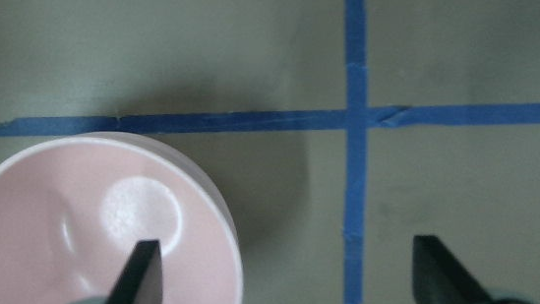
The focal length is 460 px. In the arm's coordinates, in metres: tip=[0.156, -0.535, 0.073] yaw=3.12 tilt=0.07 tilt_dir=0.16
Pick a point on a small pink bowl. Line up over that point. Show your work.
Small pink bowl: at (55, 221)
Spot straight below the gripper: (286, 185)
Offset right in the picture ≈ -0.118 m
Offset up in the picture ≈ -0.017 m
Picture right, in the arm's axes = (cos(yaw), sin(yaw)) = (cos(3.12), sin(3.12)) = (-1.000, 0.022)
Picture up, in the arm's axes = (-sin(yaw), cos(yaw)) = (-0.022, -1.000)
Move = offset right × picture right + offset up × picture up = -0.118 × (-1.000, 0.022) + (-0.017) × (-0.022, -1.000) = (0.118, 0.014) m
New position = tip + move = (0.156, -0.535) + (0.118, 0.014) = (0.274, -0.521) m
Length of the move = √(0.118² + 0.014²) = 0.119 m
Already lined up (within 0.02 m)? 0.119 ≥ 0.02, so no
